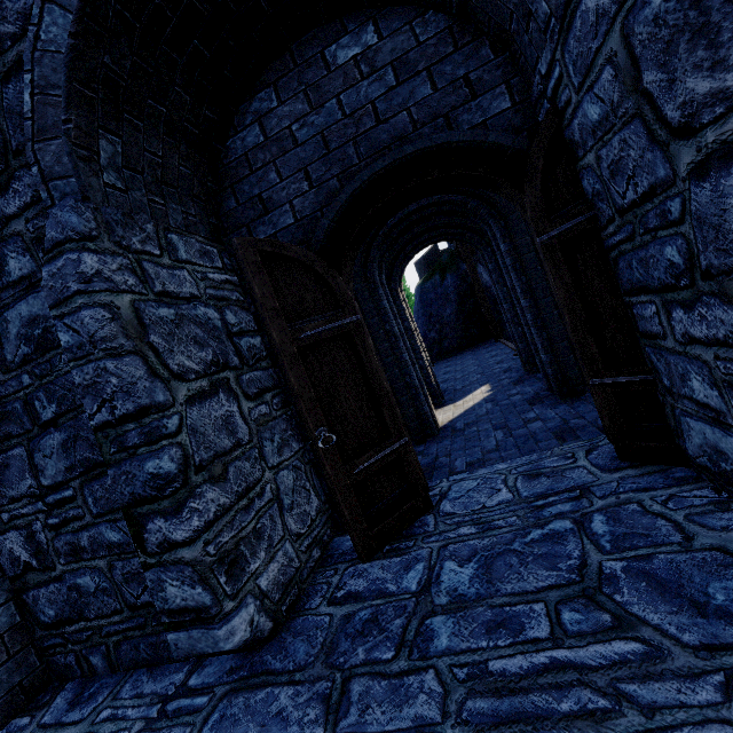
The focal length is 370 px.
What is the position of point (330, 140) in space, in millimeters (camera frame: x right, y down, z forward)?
(-303, -1901, 3080)

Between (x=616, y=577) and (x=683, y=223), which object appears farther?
(x=616, y=577)

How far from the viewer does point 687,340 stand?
6.24 feet

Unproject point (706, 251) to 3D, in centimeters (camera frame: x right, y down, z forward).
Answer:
(143, -48, 154)

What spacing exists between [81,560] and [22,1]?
3.55m

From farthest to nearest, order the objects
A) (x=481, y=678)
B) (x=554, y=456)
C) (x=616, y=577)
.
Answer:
(x=554, y=456), (x=616, y=577), (x=481, y=678)

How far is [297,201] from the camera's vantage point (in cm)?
322

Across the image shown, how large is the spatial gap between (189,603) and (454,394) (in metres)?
6.38

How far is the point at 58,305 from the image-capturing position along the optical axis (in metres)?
2.07

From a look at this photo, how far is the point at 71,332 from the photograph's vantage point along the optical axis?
2.07 metres

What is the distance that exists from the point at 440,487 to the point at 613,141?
2.99 m

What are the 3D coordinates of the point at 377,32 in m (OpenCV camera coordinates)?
(0.09, -2.63, 2.88)

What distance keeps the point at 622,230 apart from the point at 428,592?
2447 millimetres

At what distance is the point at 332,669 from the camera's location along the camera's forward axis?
6.46ft

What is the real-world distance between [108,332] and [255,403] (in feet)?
3.98

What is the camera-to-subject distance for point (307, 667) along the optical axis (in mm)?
2049

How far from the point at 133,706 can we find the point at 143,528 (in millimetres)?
1185

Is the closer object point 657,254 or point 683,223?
point 683,223

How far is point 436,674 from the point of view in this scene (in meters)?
1.71

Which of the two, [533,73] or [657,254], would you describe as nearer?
[657,254]

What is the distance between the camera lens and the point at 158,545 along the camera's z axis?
2.13m

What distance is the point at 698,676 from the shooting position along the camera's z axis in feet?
4.32

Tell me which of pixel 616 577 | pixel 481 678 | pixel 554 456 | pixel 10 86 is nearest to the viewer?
pixel 481 678
